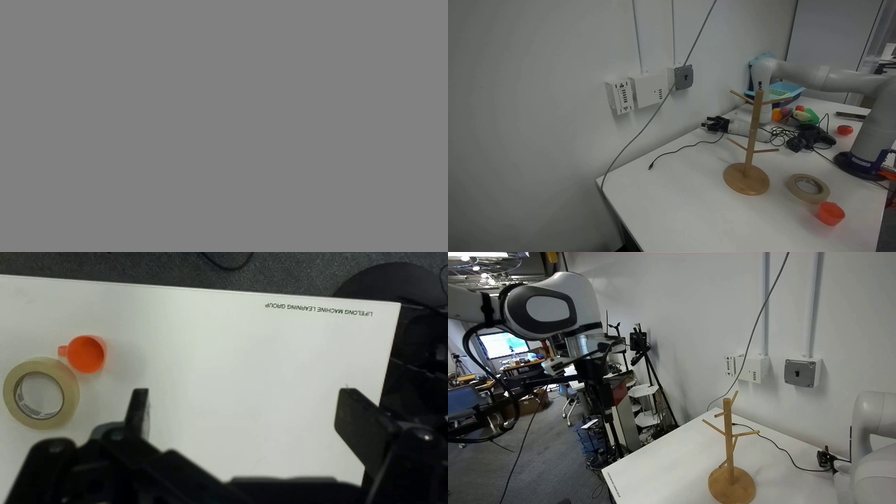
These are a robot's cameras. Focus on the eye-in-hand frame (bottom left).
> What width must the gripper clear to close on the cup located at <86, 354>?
77 millimeters
